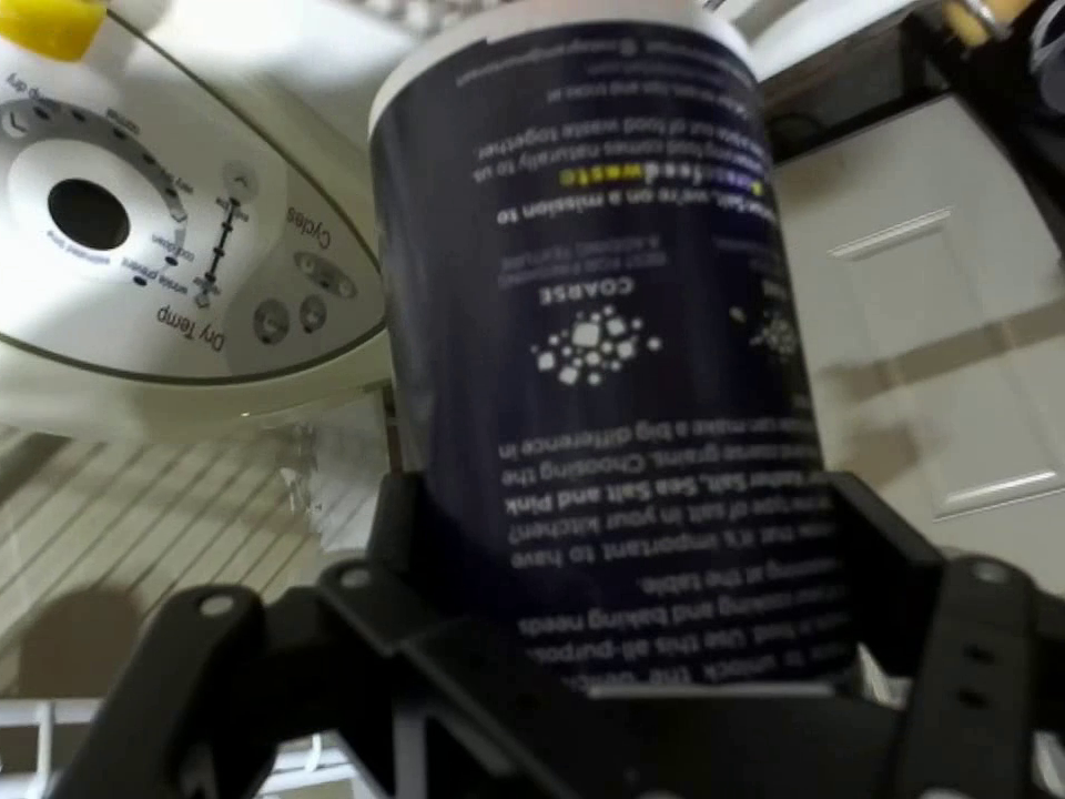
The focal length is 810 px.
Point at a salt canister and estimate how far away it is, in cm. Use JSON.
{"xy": [595, 279], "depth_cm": 13.2}
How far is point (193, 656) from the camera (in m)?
0.097
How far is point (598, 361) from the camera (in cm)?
13.0
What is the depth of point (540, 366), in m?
0.132
